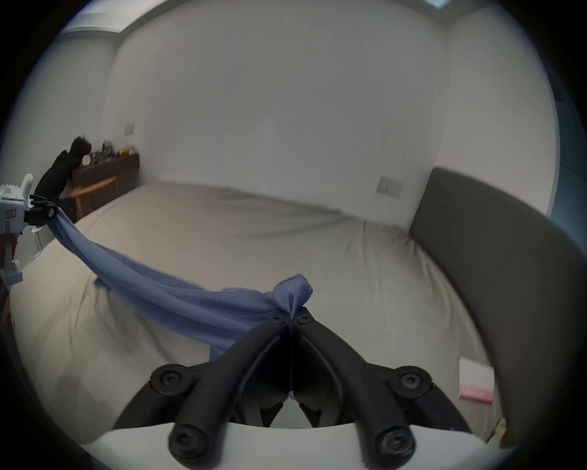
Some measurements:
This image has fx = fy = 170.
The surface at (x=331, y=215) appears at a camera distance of 100 cm.
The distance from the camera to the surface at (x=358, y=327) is 38 cm.
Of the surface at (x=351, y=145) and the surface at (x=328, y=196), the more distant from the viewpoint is the surface at (x=328, y=196).
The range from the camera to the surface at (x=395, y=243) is 84 cm.
